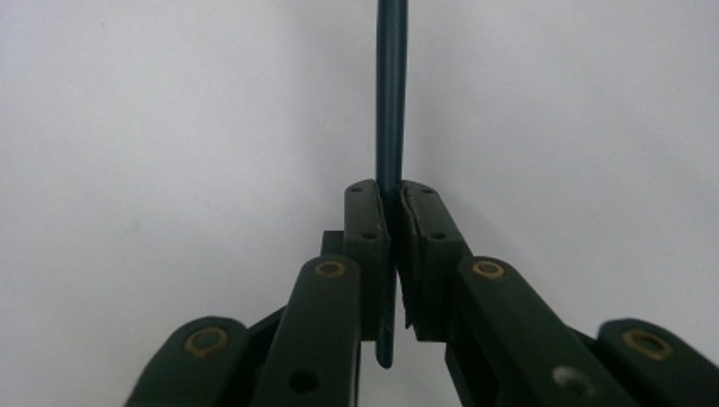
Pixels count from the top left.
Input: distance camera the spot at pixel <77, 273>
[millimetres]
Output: 133
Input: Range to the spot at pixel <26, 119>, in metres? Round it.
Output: 0.13
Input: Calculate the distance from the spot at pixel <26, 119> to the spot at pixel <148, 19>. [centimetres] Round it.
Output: 6
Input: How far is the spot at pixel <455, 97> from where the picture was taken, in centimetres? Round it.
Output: 14
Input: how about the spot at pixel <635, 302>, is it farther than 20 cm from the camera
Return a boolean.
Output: False
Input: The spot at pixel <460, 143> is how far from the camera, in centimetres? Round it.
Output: 14
